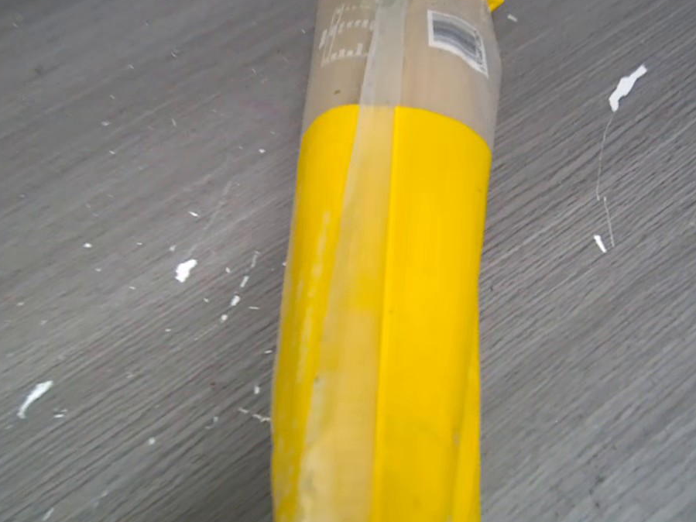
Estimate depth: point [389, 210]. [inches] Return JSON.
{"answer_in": 4.6}
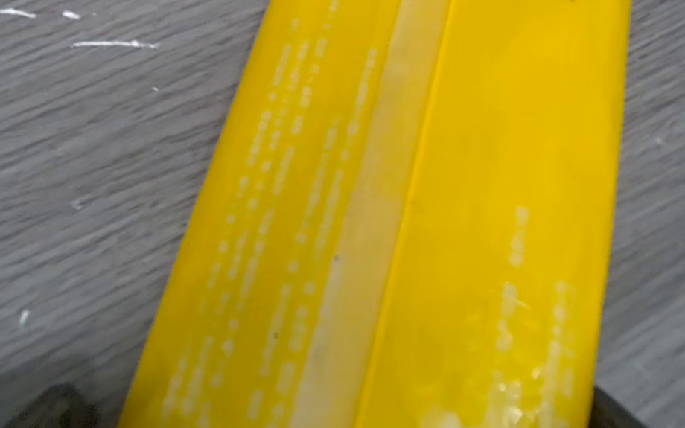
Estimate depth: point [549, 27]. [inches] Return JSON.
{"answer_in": 4.0}
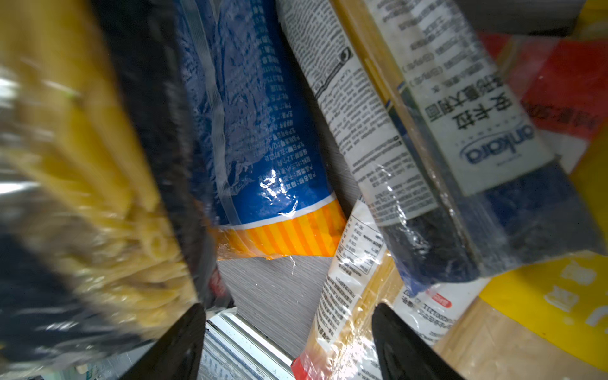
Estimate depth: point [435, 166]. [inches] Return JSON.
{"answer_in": 3.8}
